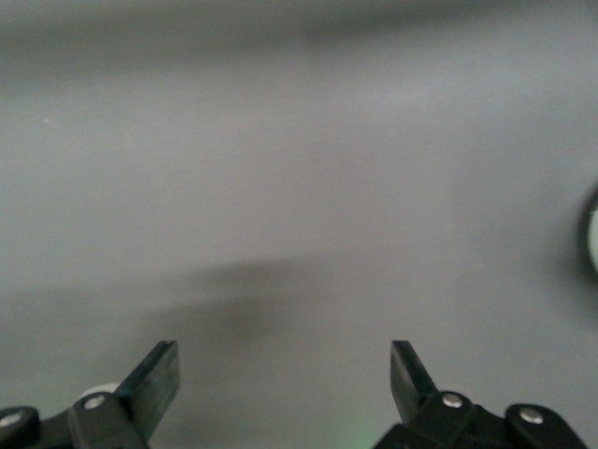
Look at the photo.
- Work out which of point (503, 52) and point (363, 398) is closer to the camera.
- point (503, 52)
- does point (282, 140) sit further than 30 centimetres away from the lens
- yes
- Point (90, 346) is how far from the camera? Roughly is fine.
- about 67 centimetres
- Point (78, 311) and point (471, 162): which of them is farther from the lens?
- point (78, 311)
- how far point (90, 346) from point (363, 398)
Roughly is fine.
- about 52 centimetres
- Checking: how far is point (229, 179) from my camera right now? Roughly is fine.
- about 60 centimetres
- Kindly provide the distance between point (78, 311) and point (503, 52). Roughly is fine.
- about 84 centimetres
